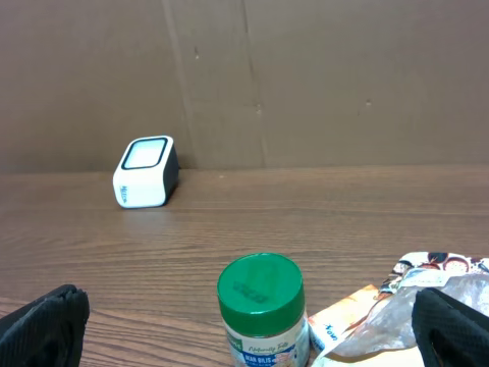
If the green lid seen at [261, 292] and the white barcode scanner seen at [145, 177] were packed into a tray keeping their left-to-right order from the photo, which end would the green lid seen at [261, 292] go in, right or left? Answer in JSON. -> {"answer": "right"}
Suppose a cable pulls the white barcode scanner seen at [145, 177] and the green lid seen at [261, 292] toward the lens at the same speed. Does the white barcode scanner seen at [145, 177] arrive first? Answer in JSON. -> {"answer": "no"}
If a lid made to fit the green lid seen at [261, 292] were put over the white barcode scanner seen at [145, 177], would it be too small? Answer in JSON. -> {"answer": "yes"}
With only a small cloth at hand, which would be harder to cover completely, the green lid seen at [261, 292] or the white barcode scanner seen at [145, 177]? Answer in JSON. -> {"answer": "the white barcode scanner"}
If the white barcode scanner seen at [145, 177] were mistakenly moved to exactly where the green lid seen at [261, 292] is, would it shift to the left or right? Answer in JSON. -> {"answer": "right"}
